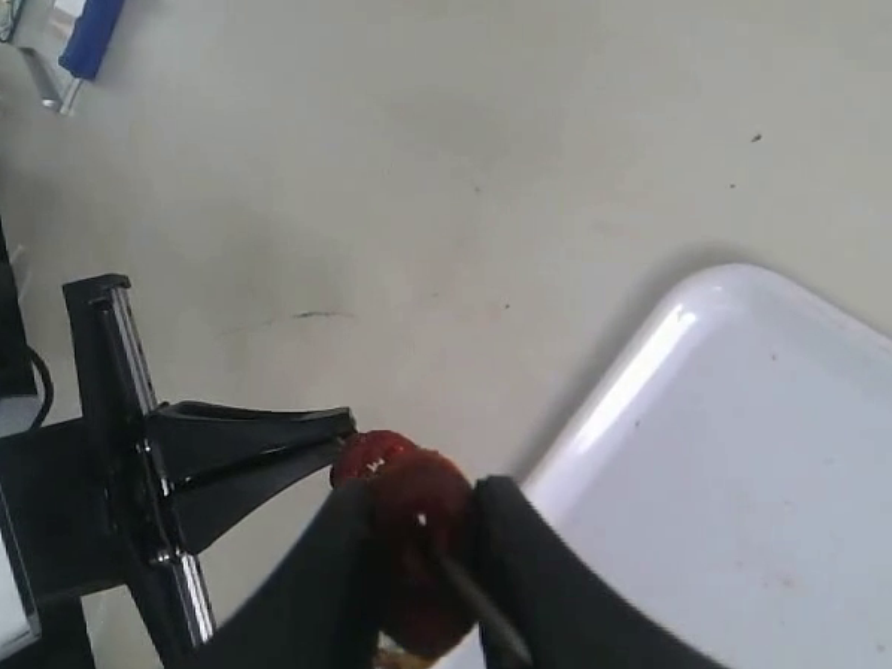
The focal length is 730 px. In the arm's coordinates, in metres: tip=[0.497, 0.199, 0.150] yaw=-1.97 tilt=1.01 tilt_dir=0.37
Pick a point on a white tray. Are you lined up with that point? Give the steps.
White tray: at (718, 478)
Spot straight below the gripper: (808, 553)
Offset right in the picture ≈ -0.027 m
Offset up in the picture ≈ 0.025 m
Picture right, in the arm's axes = (cos(yaw), sin(yaw)) = (cos(-1.97), sin(-1.97)) = (-0.389, -0.921)
Picture up, in the arm's axes = (-sin(yaw), cos(yaw)) = (0.921, -0.389)
Move = offset right × picture right + offset up × picture up = -0.027 × (-0.389, -0.921) + 0.025 × (0.921, -0.389) = (0.034, 0.015) m
New position = tip + move = (0.497, 0.199) + (0.034, 0.015) = (0.531, 0.214) m
Length of the move = √(0.034² + 0.015²) = 0.037 m
Lined up (within 0.02 m)? 0.037 ≥ 0.02, so no
